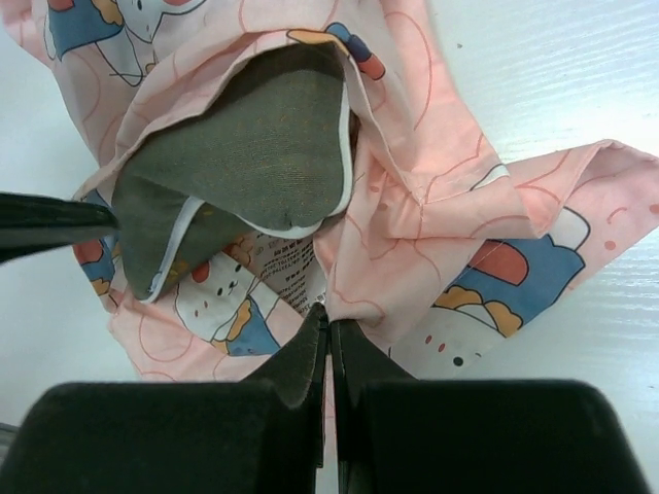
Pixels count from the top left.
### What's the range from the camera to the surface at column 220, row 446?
3.1 centimetres

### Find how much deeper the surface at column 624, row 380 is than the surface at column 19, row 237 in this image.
6.6 centimetres

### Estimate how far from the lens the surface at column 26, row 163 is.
34.5 centimetres

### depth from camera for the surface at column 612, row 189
15.6 centimetres

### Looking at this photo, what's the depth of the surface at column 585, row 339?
16.7 centimetres

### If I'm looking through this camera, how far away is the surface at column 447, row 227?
14.4 centimetres

